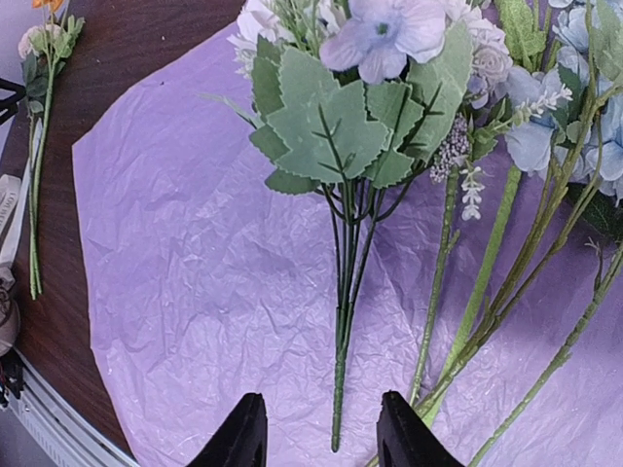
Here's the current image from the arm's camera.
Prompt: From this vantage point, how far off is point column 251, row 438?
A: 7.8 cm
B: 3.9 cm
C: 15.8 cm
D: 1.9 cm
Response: A

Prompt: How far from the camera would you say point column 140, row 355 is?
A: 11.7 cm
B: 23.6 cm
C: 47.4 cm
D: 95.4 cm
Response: B

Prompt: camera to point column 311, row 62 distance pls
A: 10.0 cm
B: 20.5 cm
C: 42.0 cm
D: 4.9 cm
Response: A

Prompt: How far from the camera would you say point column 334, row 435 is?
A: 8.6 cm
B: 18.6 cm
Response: B

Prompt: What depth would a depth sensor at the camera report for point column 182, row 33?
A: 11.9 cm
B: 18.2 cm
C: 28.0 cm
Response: C

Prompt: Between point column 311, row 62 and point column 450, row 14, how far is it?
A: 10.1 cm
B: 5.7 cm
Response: B

